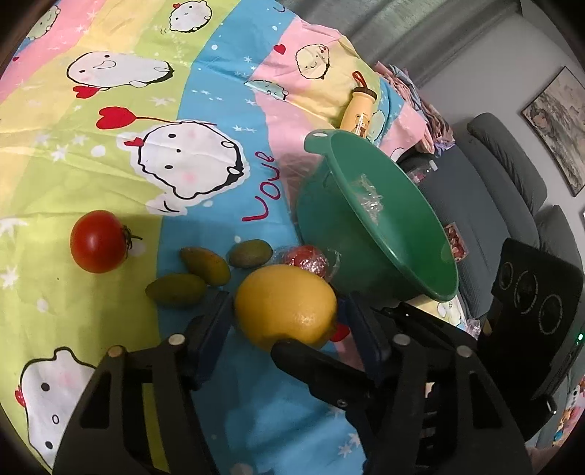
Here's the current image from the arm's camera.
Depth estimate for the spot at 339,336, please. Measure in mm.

164 millimetres from the camera.

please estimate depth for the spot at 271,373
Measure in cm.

Roughly 12 centimetres from the viewpoint.

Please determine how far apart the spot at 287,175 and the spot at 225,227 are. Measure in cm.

Estimated: 11 centimetres.

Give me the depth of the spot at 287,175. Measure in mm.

Estimated at 242 millimetres.

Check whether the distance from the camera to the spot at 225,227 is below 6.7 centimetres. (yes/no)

no

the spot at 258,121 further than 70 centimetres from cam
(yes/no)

no

